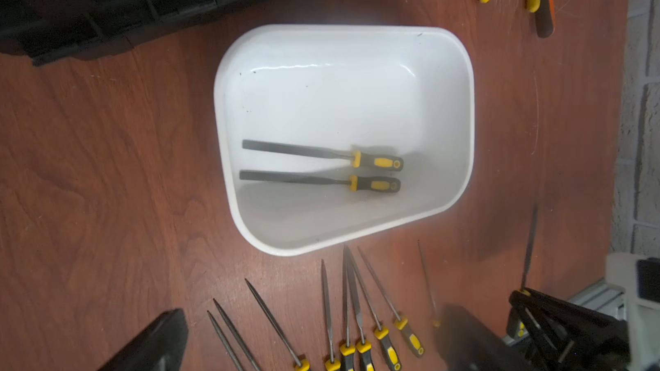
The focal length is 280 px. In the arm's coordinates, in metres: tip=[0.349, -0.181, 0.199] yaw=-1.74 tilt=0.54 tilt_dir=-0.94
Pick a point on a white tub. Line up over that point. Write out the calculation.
White tub: at (372, 89)
Going straight down, the gripper lands at: (248, 210)
Offset right in the picture ≈ 0.142 m
Offset up in the picture ≈ 0.103 m
Picture right, in the arm's axes = (cos(yaw), sin(yaw)) = (cos(-1.74), sin(-1.74)) = (-0.168, -0.986)
Picture up, in the arm's axes = (-sin(yaw), cos(yaw)) = (0.986, -0.168)
Move = offset right × picture right + offset up × picture up = 0.142 × (-0.168, -0.986) + 0.103 × (0.986, -0.168) = (0.078, -0.157) m
New position = tip + move = (0.349, -0.181) + (0.078, -0.157) = (0.427, -0.338) m
Length of the move = √(0.078² + (-0.157)²) = 0.175 m
Lined up already (within 0.02 m)? 0.175 ≥ 0.02, so no
